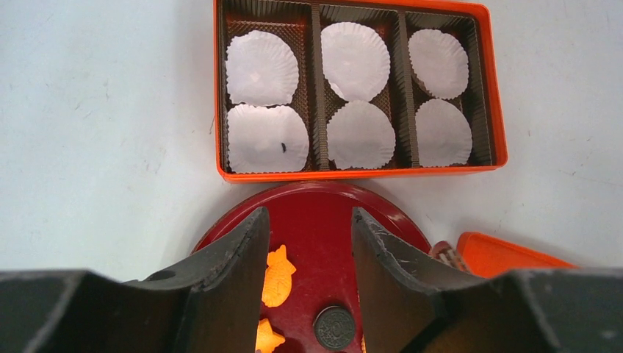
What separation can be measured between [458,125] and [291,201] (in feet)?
0.77

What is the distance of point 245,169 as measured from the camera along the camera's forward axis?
0.34 meters

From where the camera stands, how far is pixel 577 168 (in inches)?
17.55

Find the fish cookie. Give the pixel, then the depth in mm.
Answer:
(278,276), 339 mm

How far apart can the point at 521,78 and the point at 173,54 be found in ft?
1.52

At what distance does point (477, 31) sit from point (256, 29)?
0.27m

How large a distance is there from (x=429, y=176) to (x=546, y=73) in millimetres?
251

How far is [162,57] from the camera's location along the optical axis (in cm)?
35.2

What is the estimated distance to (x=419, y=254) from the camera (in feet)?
0.30

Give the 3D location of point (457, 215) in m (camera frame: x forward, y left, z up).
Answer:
(0.401, -0.184, -0.048)

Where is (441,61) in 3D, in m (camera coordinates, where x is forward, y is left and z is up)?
(0.402, -0.165, 0.149)

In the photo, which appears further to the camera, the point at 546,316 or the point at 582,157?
the point at 582,157

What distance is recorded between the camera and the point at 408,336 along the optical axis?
0.204ft

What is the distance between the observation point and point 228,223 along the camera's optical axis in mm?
325

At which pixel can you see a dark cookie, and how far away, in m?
(333, 326), 0.339 m

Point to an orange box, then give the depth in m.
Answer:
(496, 109), 0.367 m

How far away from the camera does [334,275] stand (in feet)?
1.18

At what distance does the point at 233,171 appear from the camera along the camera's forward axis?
33.0 cm

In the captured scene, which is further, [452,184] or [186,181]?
[452,184]
